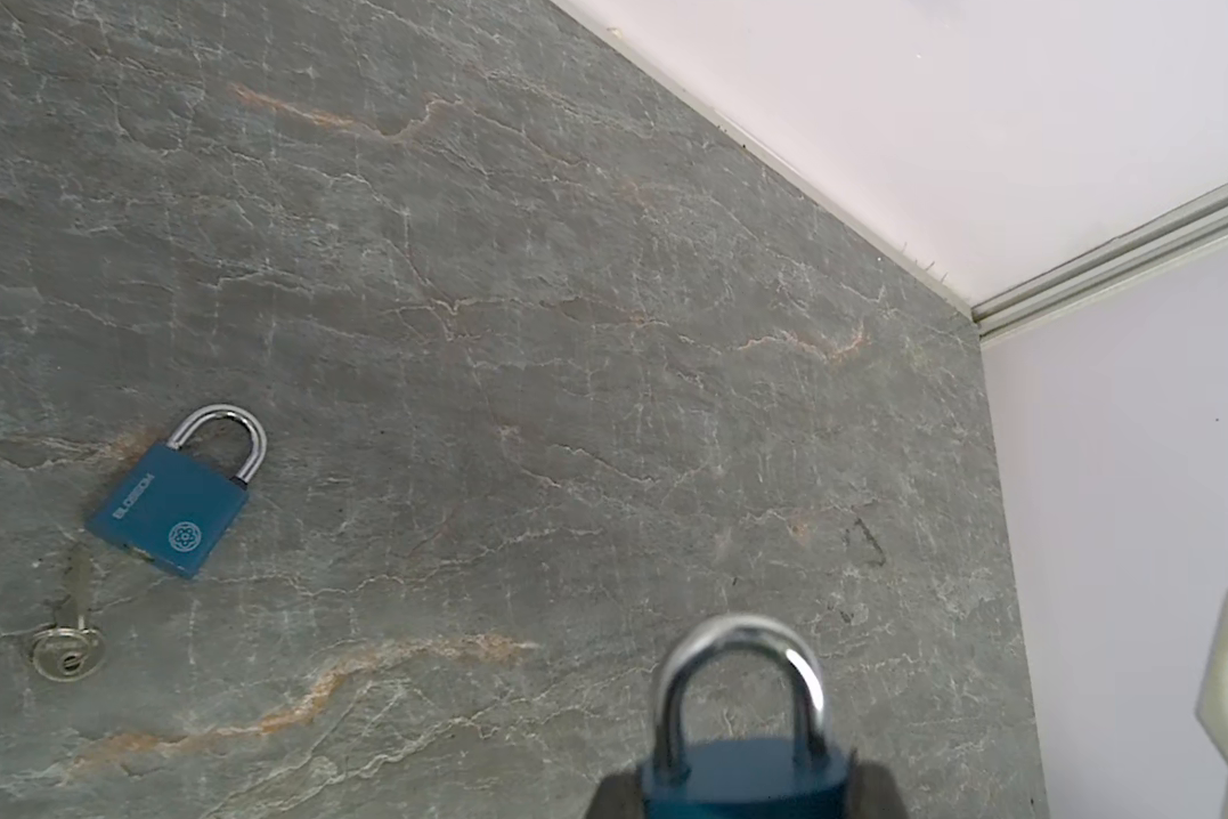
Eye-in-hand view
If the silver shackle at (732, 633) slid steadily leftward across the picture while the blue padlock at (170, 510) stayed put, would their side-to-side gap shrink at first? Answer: Yes.
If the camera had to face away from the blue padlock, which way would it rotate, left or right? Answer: Right.
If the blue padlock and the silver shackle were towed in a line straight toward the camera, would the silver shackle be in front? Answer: Yes.
